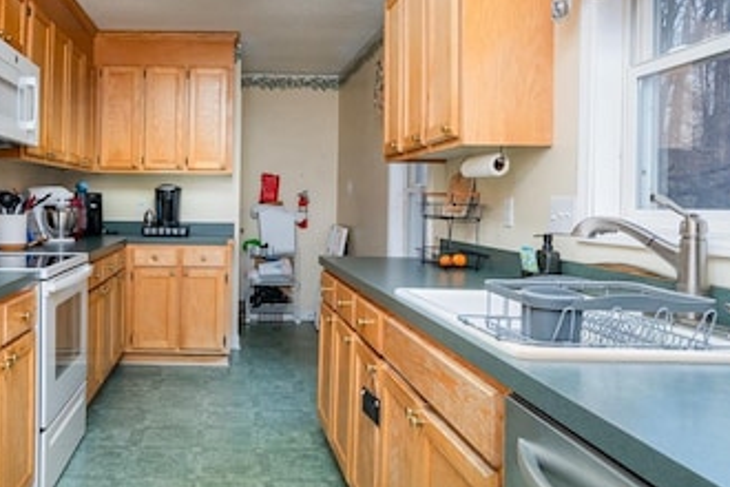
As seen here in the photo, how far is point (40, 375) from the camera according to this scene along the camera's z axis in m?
1.97

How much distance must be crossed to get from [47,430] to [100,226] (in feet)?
7.63

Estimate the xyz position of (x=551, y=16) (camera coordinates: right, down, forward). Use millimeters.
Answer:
(592, -766, 2093)

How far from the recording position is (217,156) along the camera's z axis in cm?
416

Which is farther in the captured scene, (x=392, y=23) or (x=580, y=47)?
(x=392, y=23)

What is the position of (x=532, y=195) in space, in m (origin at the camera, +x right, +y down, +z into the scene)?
(0.56, -0.18, 2.26)

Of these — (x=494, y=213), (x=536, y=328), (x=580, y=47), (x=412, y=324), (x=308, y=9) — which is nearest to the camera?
(x=536, y=328)

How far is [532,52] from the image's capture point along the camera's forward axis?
212 centimetres

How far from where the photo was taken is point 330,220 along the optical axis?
584 centimetres

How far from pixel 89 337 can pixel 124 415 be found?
1.50 ft

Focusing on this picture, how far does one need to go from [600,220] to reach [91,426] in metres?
2.48

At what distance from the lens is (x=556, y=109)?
83.8 inches

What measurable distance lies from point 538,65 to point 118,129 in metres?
3.04

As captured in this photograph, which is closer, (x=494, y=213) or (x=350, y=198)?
(x=494, y=213)

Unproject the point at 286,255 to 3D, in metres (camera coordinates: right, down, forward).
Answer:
(-0.80, 0.11, 5.56)

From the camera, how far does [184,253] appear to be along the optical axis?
3970mm

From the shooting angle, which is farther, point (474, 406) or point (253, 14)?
point (253, 14)

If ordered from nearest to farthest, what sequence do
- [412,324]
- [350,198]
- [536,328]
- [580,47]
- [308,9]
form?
1. [536,328]
2. [412,324]
3. [580,47]
4. [308,9]
5. [350,198]

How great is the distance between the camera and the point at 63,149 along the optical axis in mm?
3145

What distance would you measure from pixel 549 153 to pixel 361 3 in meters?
1.89

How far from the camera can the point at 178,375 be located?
372 cm

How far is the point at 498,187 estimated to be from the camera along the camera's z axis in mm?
2498

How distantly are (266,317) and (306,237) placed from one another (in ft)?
2.90
